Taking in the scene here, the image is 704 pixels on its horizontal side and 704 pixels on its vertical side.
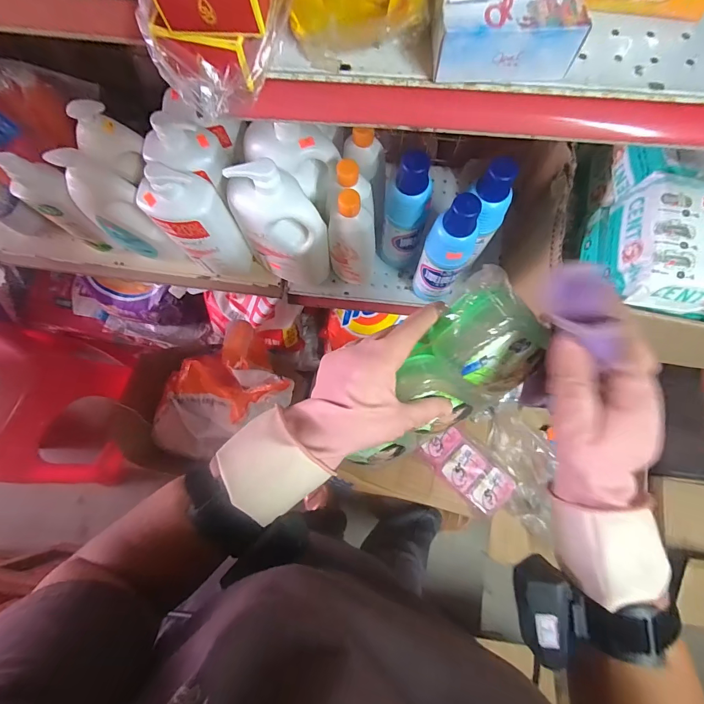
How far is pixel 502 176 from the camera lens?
1.517ft

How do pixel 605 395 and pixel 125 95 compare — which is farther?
pixel 125 95

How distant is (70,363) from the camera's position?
107.1 cm

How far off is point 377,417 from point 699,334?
3.011 ft

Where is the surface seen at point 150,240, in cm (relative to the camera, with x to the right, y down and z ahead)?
(-34.7, -19.2, 62.9)

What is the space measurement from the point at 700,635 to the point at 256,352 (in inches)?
57.40

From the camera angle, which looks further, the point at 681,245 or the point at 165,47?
the point at 681,245

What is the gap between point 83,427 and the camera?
0.97 m

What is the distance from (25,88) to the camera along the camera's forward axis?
54.4cm

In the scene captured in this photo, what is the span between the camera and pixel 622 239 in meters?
0.42

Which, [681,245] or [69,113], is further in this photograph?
[69,113]

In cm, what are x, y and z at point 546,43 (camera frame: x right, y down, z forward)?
(12.4, -19.7, 23.3)

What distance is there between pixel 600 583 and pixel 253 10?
0.42 meters

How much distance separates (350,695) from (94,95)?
808mm

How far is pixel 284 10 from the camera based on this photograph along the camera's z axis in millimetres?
241

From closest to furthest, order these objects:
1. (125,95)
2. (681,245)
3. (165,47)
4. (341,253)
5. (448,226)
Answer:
1. (165,47)
2. (681,245)
3. (448,226)
4. (341,253)
5. (125,95)

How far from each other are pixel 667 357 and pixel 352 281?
77.9 cm

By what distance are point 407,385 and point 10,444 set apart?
0.97m

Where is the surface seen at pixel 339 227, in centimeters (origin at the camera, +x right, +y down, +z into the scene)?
(-1.9, -17.9, 52.6)

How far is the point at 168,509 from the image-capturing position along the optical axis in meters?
0.28

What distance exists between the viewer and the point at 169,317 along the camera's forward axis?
1.00 metres

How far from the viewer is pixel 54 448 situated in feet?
3.00

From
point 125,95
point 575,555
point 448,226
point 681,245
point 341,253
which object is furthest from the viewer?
point 125,95
